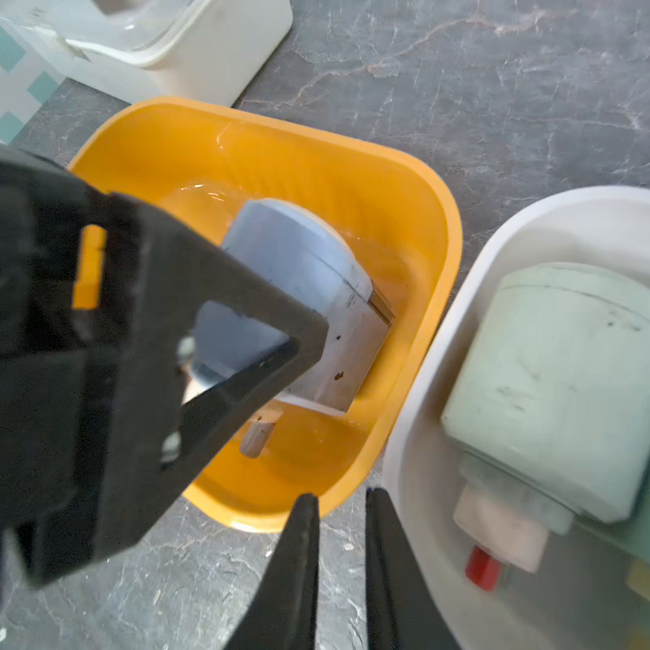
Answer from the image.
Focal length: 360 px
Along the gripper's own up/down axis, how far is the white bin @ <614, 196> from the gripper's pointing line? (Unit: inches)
Roughly 2.4 inches up.
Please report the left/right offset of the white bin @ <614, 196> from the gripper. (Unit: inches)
Best guess: 4.3 inches to the right.
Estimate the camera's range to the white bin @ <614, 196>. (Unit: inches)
About 5.8 inches.
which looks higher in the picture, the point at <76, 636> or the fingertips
In the picture, the fingertips appear higher than the point at <76, 636>.
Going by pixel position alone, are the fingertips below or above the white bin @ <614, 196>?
The fingertips appear below the white bin @ <614, 196> in the image.
